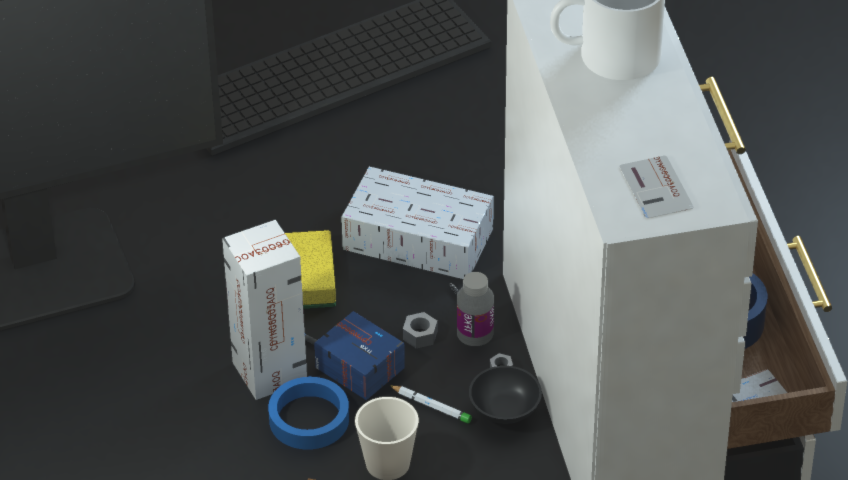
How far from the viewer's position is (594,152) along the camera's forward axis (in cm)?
297.1

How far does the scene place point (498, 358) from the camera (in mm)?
3380

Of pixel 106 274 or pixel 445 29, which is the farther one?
pixel 445 29

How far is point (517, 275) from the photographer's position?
340.0 cm

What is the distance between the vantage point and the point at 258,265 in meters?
3.21

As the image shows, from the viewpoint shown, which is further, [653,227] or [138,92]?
[138,92]

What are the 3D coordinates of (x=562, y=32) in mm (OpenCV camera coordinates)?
(153, -230, 3058)

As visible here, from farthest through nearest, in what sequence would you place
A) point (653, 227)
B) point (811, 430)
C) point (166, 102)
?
point (166, 102)
point (811, 430)
point (653, 227)

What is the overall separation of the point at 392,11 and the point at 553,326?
0.79 metres

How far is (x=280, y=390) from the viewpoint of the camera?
10.920ft

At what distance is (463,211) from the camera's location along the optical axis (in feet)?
11.48

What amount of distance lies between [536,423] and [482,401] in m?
0.07

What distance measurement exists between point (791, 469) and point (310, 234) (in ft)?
2.30

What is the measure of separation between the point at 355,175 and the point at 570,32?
1.964 feet

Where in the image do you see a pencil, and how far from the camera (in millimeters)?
(433, 404), 3330 millimeters

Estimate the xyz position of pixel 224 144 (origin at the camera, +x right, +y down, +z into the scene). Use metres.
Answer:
(-0.265, -0.127, 3.662)

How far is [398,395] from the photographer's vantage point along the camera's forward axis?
335.3cm

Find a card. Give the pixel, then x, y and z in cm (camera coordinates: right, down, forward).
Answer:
[656, 186], at (24.7, -5.7, 293.1)

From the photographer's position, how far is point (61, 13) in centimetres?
324.0
